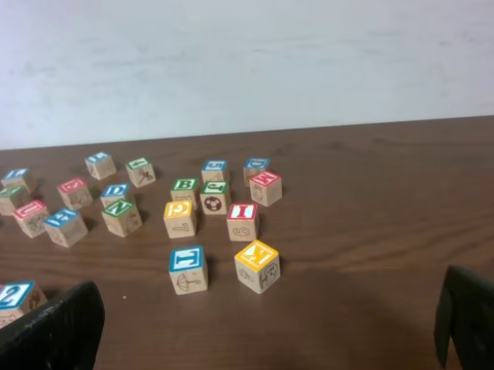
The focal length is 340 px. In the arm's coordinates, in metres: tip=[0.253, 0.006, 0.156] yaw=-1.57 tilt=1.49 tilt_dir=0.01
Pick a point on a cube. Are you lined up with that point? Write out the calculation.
Cube: at (256, 258)
Going straight down, the gripper lands: below the picture
Gap right in the picture ~ -0.017 m
Gap up in the picture ~ 0.165 m
Picture right, in the arm's axes = (cos(yaw), sin(yaw)) = (cos(-1.57), sin(-1.57)) = (0.001, -1.000)
Picture up, in the arm's axes = (-sin(yaw), cos(yaw)) = (1.000, 0.001)
Move = gap right * picture right + gap up * picture up = -0.017 * (0.001, -1.000) + 0.165 * (1.000, 0.001) = (0.165, 0.017) m
Target = tip + move = (0.253, 0.006) + (0.165, 0.017) = (0.418, 0.023) m
Distance to move = sqrt(0.165**2 + 0.017**2) = 0.166 m
Lined up (within 0.02 m)? 0.166 >= 0.02, so no
